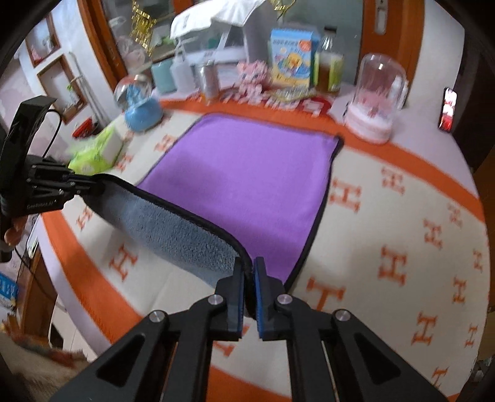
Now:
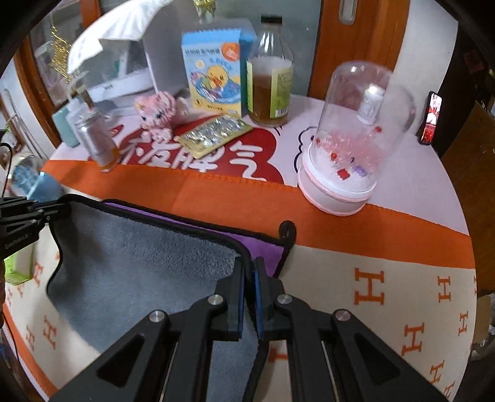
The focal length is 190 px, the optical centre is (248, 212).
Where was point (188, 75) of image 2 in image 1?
[273, 56]
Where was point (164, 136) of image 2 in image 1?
[257, 89]
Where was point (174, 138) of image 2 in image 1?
[264, 92]
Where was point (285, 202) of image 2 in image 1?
[337, 129]
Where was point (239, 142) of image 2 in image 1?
[308, 100]
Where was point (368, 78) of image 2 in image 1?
[377, 62]
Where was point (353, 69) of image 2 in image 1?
[371, 58]
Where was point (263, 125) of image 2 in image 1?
[323, 94]
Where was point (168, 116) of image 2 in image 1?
[261, 78]
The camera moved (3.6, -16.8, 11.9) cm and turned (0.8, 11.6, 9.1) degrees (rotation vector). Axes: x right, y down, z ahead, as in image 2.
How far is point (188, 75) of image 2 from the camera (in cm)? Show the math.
In image 1: (273, 56)
Lens distortion: too large to triangulate
Depth ≈ 27.9 cm
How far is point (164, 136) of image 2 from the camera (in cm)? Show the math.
In image 1: (257, 89)
Lens distortion: too large to triangulate
Depth ≈ 29.1 cm
